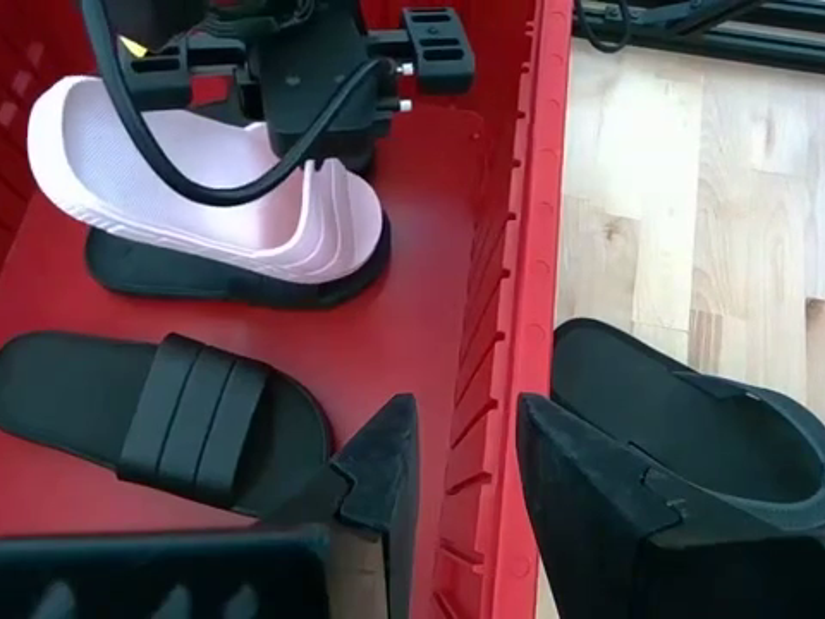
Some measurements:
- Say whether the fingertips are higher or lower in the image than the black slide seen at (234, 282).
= lower
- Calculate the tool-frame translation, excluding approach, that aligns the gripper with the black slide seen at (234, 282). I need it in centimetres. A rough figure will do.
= left 15 and down 7
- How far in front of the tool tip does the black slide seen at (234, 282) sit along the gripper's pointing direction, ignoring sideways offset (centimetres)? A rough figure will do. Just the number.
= 31
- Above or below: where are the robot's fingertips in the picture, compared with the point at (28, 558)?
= above
